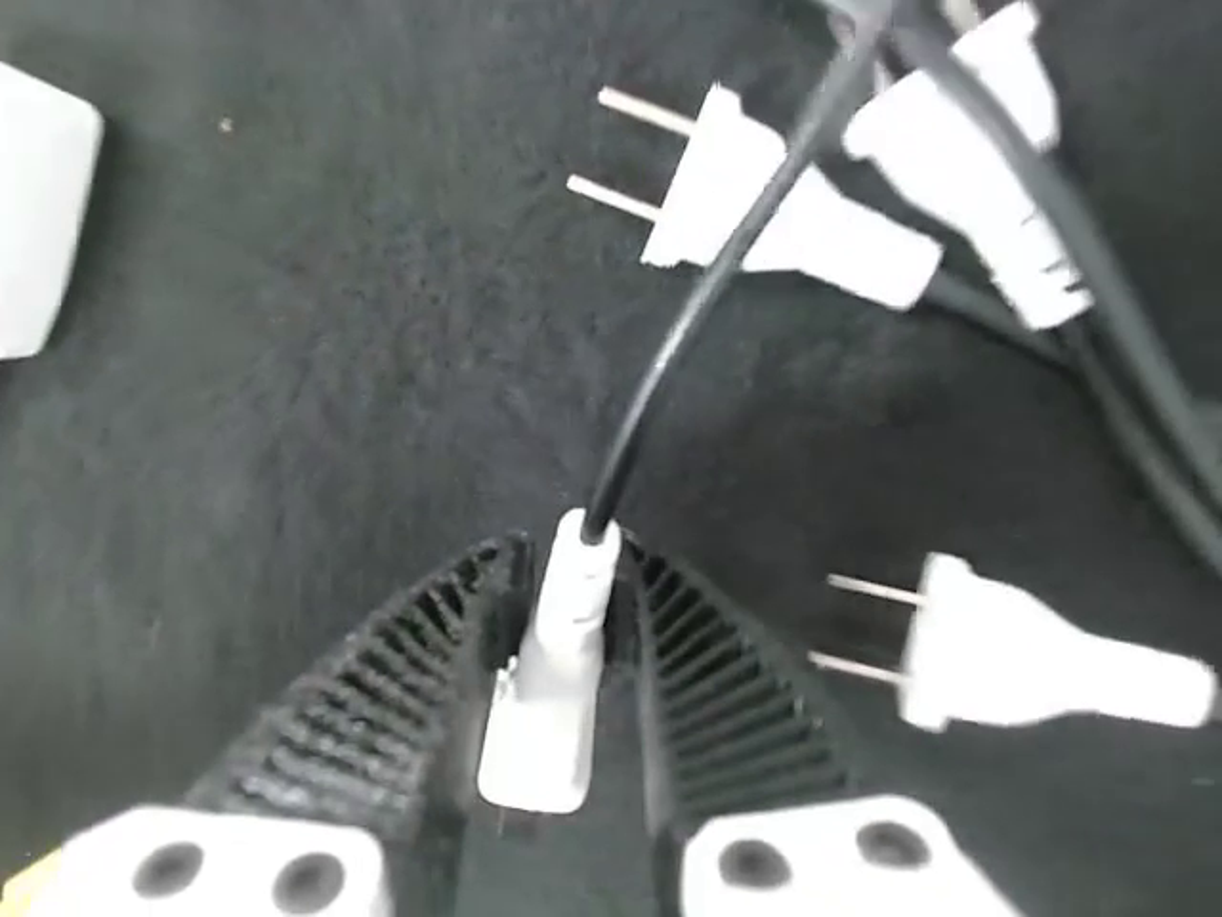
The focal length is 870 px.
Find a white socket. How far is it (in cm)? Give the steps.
Position in the image: (39, 201)
Endpoints: (52, 86), (52, 327)
Span in pixels = 327 - 86 = 241 px
Real span ≈ 4.2 cm
Depth = focal length · real span / span in pixels = 870 · 4.2 / 241 = 15.2 cm
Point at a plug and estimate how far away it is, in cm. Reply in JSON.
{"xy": [539, 707], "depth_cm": 12.0}
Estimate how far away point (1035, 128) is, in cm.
11.0
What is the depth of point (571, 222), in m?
0.133
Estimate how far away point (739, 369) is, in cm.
13.0
